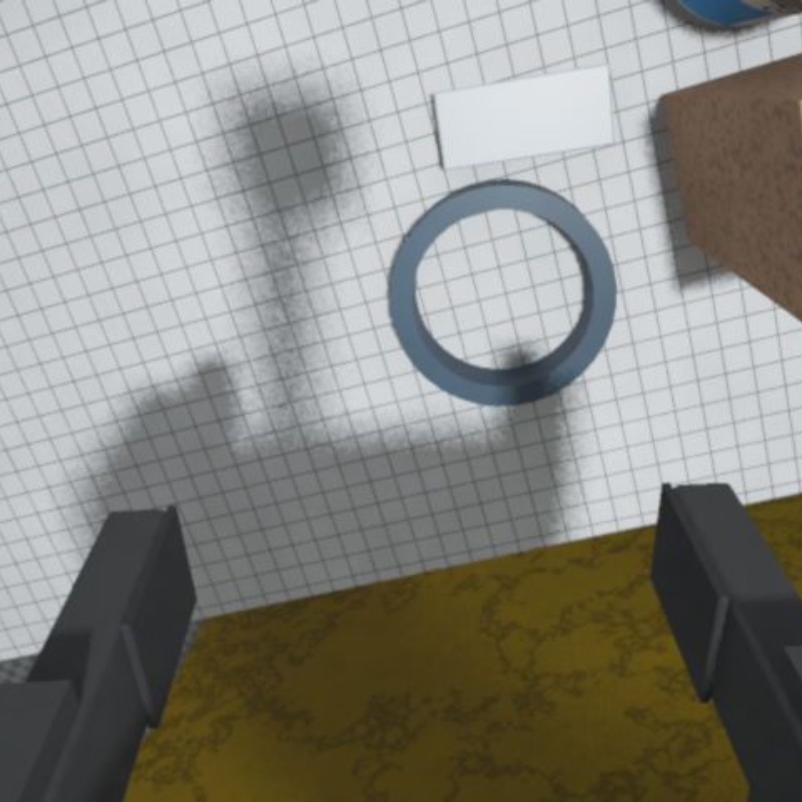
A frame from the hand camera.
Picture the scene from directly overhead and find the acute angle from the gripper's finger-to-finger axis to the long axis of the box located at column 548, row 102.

6°

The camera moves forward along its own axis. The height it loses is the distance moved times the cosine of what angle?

21°

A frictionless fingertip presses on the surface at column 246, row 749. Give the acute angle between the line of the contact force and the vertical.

90°

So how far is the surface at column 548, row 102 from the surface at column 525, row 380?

11.5 cm

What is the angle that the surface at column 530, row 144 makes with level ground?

0°

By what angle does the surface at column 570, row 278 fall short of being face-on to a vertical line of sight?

0°

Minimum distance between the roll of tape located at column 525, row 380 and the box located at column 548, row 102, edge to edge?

0.8 cm

